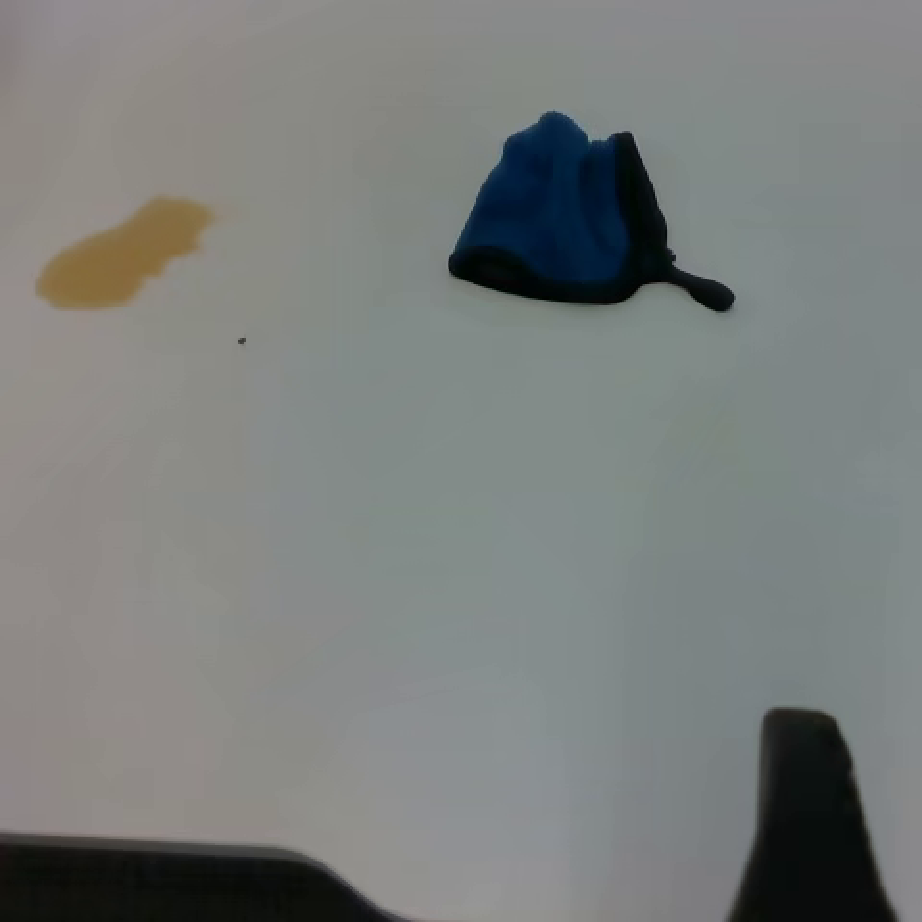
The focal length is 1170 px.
the stain z distance from camera:
0.62 metres
the rag distance from viewpoint:
0.62 metres
the stain length estimate:
0.10 metres
